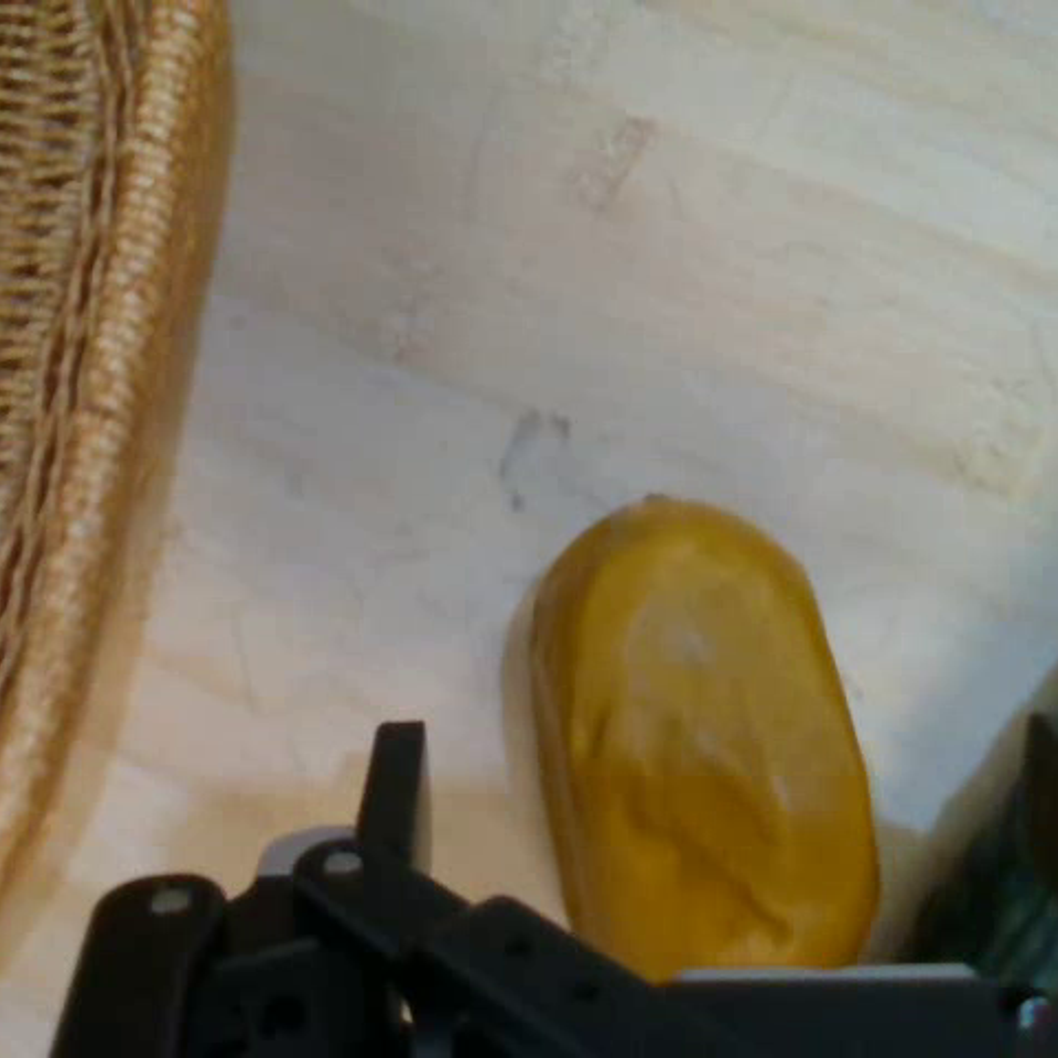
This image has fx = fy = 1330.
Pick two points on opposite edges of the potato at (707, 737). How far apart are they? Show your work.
Physical span ≈ 5.5 cm
Opposite edges: (537, 761), (850, 718)
Span in the image = √((850 - 537)² + (761 - 718)²) = 316 px
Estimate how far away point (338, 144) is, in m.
0.295
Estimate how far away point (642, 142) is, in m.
0.289
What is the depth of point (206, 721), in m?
0.269
